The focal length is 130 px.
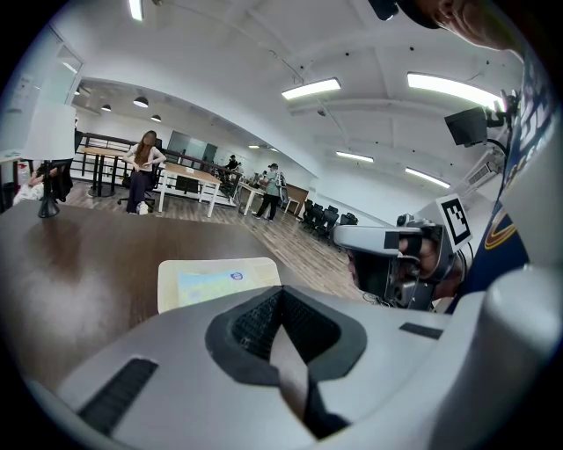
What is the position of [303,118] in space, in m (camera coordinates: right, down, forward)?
(0.657, -3.173, 3.418)

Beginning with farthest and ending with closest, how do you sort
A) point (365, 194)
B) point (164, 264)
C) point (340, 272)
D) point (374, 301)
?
point (365, 194) > point (340, 272) > point (374, 301) > point (164, 264)

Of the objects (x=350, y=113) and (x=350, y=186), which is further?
(x=350, y=186)

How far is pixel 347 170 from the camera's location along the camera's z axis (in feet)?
15.52

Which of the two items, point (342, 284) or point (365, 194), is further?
point (365, 194)

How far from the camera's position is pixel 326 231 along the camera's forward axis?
3.89 m

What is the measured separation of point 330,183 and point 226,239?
5478 millimetres

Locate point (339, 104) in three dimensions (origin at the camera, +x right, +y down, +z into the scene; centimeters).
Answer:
(131.2, -269.3, 228.7)

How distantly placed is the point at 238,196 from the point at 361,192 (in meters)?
4.42

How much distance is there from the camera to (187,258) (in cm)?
34.4

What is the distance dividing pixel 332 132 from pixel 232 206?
3746 mm

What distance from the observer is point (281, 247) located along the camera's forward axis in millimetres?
2490

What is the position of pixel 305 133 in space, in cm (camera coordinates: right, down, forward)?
(84.2, -310.2, 408.4)

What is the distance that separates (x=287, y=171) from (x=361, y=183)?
3185mm

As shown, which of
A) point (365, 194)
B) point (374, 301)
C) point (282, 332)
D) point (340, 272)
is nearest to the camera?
point (282, 332)

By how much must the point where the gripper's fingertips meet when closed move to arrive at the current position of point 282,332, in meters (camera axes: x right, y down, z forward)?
(-0.005, 0.193, 0.134)

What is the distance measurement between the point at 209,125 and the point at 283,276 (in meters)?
6.88

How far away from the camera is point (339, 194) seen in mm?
4996

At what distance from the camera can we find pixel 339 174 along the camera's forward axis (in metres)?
4.98

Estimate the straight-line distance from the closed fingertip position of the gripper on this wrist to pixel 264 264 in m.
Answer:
0.21

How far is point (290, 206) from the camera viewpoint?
6150mm

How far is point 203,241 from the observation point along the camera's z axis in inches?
18.20

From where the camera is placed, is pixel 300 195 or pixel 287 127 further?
pixel 300 195

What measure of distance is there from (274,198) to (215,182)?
5.907 ft

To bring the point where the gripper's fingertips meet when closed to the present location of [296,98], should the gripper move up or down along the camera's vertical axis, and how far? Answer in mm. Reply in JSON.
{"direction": "up", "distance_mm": 3224}

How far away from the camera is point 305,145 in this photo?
4.32m

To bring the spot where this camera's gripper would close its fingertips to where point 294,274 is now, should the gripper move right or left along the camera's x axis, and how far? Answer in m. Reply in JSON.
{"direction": "right", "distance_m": 0.042}
